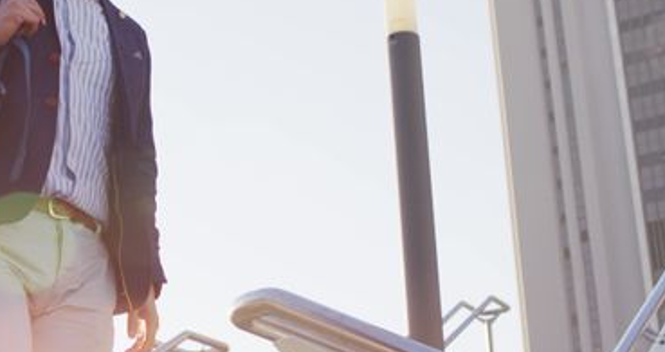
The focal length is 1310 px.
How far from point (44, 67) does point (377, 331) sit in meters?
0.86

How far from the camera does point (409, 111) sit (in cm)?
627

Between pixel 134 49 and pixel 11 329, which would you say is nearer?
pixel 11 329

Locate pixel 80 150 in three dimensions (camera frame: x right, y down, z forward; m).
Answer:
(-0.52, -0.05, 2.67)

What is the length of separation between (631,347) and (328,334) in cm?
419

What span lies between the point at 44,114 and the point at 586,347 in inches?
3154

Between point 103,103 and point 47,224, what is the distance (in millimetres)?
392

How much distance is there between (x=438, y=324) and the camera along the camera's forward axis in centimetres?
583

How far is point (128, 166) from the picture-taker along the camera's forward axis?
2.74 metres

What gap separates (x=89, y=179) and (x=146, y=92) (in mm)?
341

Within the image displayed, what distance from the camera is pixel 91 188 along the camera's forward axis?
2.66 metres

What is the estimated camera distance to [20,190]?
2.46 metres

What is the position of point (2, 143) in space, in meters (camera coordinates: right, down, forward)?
(-0.64, -0.06, 2.50)

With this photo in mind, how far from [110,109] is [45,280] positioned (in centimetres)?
50

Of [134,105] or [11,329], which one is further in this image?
[134,105]

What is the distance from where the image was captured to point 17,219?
8.04 feet

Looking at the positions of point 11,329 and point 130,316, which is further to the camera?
point 130,316

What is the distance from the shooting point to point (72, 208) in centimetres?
260

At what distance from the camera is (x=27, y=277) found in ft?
8.04

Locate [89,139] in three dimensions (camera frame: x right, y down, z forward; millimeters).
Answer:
(-509, -76, 2715)

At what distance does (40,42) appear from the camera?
8.76ft
